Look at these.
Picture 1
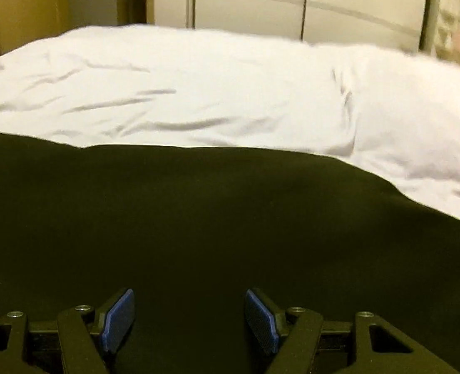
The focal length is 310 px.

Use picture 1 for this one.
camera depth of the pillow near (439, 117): 39.2 centimetres
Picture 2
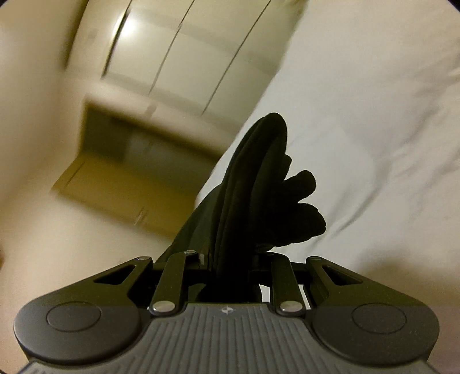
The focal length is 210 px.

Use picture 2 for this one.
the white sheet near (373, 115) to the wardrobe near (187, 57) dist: 219.7 centimetres
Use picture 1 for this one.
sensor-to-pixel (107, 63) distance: 61.1 centimetres
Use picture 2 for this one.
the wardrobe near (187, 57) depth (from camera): 196.8 centimetres
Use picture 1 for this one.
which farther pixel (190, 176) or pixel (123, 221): Pixel (190, 176)
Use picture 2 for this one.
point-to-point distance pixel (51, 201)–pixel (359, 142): 255.8 centimetres
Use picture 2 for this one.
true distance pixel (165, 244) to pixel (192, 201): 67.6 centimetres
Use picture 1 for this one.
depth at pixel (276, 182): 21.4 centimetres
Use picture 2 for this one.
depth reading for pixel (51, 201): 171.6 centimetres
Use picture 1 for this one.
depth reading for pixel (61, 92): 46.2 centimetres
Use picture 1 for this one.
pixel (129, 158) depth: 23.0 centimetres
